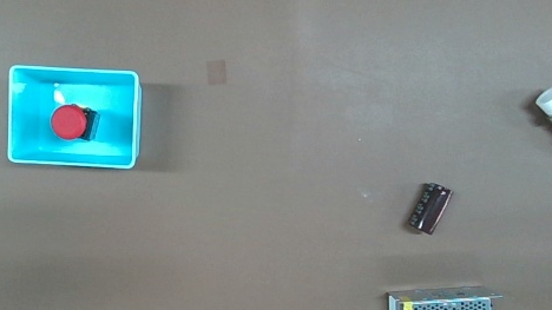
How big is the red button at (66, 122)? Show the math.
Actual size ≈ 3.9 cm
Edge pixels: (51, 122), (86, 122)
Size in the image = 86 - 51 = 35 px
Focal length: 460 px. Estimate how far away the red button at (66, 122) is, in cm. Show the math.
Depth = focal length × actual size / size in the image = 460 × 3.9 / 35 = 51.3 cm
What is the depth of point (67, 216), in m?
0.586
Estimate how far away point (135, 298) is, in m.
0.595
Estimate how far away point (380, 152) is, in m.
0.579
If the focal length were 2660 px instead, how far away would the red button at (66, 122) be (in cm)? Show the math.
Depth = focal length × actual size / size in the image = 2660 × 3.9 / 35 = 296.4 cm
